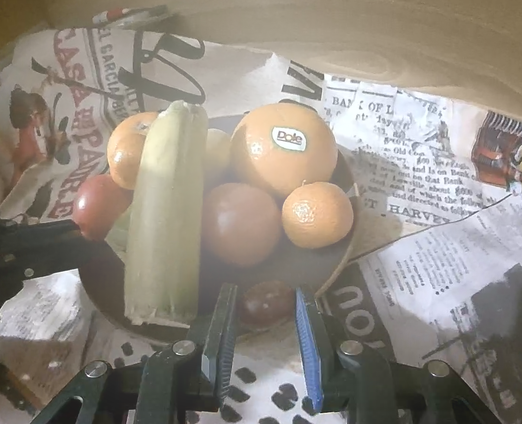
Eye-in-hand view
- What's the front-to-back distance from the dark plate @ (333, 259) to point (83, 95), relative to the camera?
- About 4.0 inches.
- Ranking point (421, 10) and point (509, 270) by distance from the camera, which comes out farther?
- Point (421, 10).
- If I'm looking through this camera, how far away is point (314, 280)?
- About 5.5 inches.
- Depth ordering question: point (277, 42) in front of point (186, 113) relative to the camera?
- No.
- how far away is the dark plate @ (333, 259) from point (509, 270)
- About 4.9 inches.
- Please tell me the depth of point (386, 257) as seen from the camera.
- About 6.1 inches.
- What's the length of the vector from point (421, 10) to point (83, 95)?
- About 13.2 inches.
